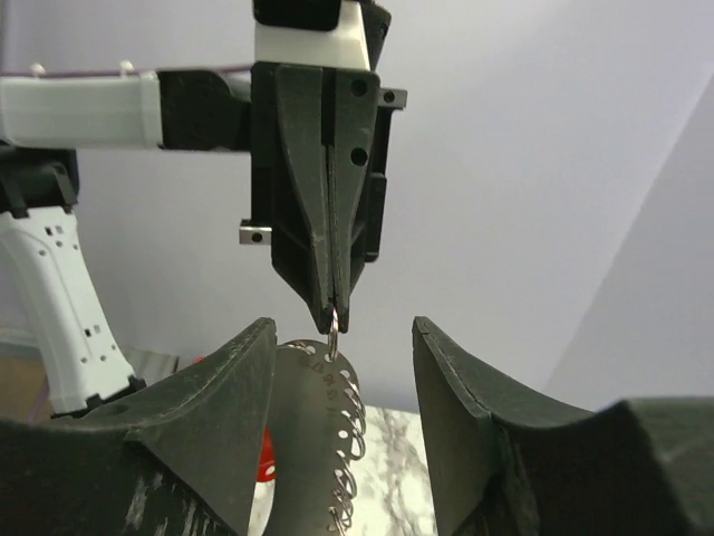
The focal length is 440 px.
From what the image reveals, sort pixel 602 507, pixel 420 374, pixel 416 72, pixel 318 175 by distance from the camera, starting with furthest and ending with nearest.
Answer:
1. pixel 416 72
2. pixel 318 175
3. pixel 420 374
4. pixel 602 507

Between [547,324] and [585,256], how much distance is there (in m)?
0.154

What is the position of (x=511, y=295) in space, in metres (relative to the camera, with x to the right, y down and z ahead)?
(0.292, 0.048, 0.843)

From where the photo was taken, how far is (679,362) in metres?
0.693

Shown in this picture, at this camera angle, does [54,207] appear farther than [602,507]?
Yes

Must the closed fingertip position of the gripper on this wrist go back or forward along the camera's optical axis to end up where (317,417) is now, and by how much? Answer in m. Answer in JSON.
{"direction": "forward", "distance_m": 0.026}

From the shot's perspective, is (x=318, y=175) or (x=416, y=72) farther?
(x=416, y=72)

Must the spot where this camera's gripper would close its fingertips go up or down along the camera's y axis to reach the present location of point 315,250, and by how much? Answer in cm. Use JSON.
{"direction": "up", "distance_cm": 2.8}

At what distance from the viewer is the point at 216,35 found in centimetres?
59.8

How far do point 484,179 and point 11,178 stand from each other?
2.086ft

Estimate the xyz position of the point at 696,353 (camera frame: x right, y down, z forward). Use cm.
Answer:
(52.5, 12.9, 67.4)

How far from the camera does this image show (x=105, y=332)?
0.448 meters

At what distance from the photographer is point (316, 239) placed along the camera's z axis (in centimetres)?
18.6

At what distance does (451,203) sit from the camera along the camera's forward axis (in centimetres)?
74.7

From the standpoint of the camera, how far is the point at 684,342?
0.695 meters

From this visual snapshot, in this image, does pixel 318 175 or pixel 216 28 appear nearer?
pixel 318 175

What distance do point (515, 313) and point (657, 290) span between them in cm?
24.2

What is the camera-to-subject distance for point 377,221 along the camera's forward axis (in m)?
0.247

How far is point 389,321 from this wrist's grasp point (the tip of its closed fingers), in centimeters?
67.1

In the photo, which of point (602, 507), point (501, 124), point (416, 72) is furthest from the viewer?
point (501, 124)

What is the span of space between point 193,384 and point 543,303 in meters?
0.871

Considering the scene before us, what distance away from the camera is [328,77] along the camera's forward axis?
8.11 inches

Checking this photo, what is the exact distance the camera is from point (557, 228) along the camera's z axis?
80.4 centimetres

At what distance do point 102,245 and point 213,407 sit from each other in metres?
0.692

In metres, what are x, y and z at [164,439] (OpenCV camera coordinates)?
(-0.030, 0.026, 0.066)

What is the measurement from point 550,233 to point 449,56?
36.7cm

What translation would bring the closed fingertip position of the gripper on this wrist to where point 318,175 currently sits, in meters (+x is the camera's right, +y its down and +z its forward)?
(-0.013, -0.062, 0.047)
